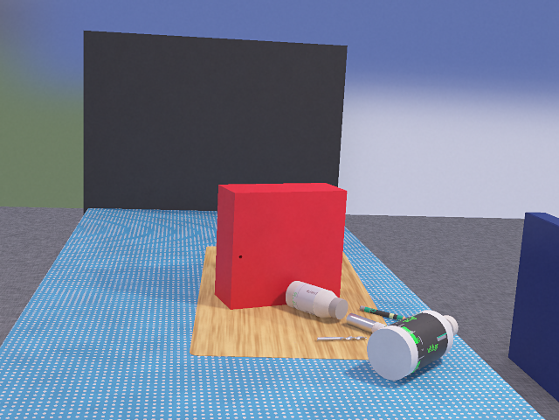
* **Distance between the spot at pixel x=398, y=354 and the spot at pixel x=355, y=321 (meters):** 0.181
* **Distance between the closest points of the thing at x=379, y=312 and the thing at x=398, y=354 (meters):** 0.088
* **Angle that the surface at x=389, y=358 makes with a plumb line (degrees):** 0
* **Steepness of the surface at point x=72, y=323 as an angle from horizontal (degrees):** 0
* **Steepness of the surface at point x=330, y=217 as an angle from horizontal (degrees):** 90
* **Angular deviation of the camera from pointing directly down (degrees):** 79
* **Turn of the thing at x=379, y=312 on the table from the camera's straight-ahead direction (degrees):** 56
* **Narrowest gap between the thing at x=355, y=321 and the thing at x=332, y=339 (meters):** 0.018
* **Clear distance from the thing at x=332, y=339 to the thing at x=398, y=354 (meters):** 0.062
